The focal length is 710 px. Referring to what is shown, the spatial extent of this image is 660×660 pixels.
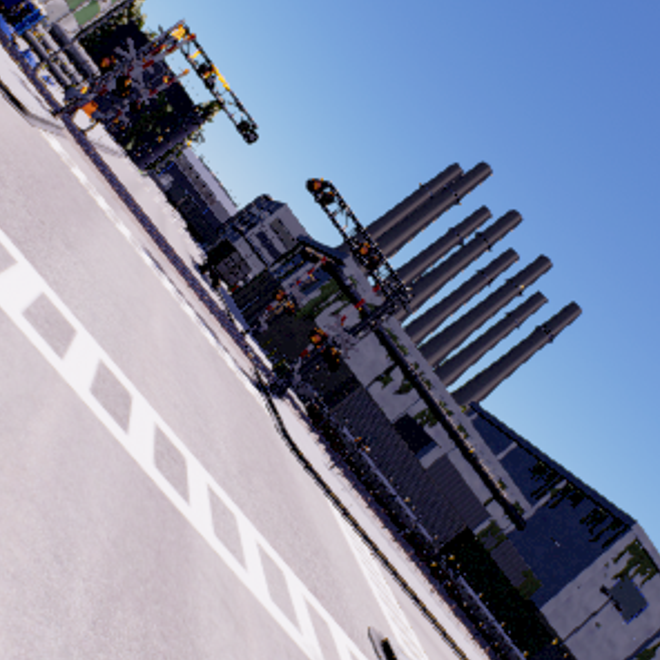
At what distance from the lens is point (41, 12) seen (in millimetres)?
55983

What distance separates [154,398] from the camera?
43.5 feet

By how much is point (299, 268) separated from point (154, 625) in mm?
64334

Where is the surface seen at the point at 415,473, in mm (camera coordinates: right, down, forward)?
(5464, 9022, 47153)

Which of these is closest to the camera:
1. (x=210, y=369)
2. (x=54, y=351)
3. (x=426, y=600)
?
(x=54, y=351)

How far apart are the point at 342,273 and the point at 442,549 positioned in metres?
23.1

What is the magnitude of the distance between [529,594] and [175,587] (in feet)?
200

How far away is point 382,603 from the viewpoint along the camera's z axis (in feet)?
72.7

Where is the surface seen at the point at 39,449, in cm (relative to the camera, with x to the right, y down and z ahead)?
(-289, 115, 717)

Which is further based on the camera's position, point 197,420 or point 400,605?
point 400,605

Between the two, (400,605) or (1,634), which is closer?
(1,634)

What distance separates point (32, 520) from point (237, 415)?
50.4 ft

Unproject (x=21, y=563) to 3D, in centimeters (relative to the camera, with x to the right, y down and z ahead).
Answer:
(-233, 173, 554)

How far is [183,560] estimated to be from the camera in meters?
8.84

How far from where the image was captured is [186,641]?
290 inches

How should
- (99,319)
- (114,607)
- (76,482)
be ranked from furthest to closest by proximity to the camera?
(99,319), (76,482), (114,607)

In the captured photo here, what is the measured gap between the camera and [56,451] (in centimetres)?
753

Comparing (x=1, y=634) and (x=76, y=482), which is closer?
(x=1, y=634)

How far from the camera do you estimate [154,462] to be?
34.4 ft

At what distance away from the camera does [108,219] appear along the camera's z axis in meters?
25.9

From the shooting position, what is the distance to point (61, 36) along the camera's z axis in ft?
216

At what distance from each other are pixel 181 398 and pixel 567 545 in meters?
57.2

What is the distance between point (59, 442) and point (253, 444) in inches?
502
